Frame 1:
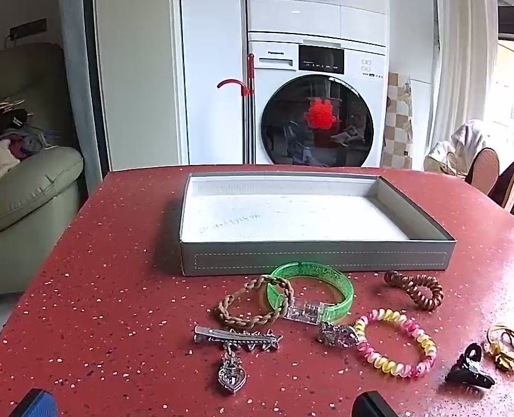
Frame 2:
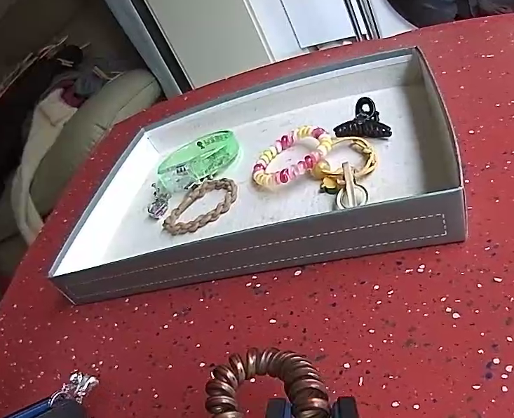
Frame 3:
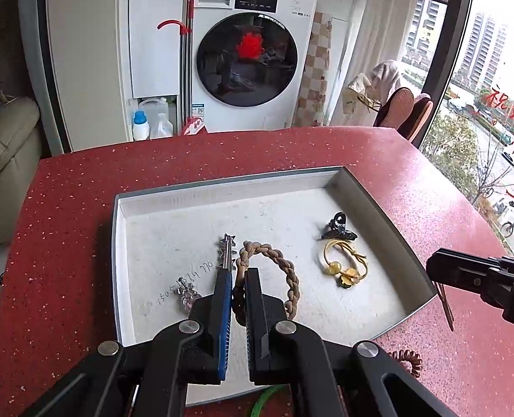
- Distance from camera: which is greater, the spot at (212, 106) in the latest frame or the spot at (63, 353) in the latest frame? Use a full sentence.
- Of the pair the spot at (212, 106) in the latest frame and the spot at (63, 353) in the latest frame, the one farther out is the spot at (212, 106) in the latest frame.
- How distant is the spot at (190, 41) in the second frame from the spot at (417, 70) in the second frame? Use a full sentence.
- distance from the spot at (417, 70) in the second frame to the spot at (190, 41) in the second frame is roughly 92.3 centimetres
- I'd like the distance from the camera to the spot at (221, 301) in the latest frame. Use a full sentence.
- The distance between the lens and the spot at (221, 301) in the latest frame is 9.3 centimetres.
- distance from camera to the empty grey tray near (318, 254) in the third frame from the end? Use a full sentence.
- The estimated depth of the empty grey tray near (318, 254) in the third frame from the end from the camera is 32.0 centimetres.
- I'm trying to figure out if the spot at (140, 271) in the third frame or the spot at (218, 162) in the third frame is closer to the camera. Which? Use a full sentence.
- The spot at (140, 271) in the third frame and the spot at (218, 162) in the third frame differ in depth, and the closer of them is the spot at (140, 271) in the third frame.
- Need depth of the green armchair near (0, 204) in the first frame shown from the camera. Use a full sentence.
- Looking through the camera, the green armchair near (0, 204) in the first frame shown is about 82.8 centimetres away.
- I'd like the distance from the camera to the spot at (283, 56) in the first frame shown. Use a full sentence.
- In camera coordinates, the spot at (283, 56) in the first frame shown has a depth of 135.4 centimetres.
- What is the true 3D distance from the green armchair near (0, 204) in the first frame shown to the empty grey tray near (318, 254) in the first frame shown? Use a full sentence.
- The estimated distance from the empty grey tray near (318, 254) in the first frame shown to the green armchair near (0, 204) in the first frame shown is 94.3 centimetres.
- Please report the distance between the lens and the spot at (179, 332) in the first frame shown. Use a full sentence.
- The range from the camera to the spot at (179, 332) in the first frame shown is 24.7 centimetres.
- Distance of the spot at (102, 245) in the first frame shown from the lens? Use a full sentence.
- Judging by eye, the spot at (102, 245) in the first frame shown is 37.7 centimetres from the camera.
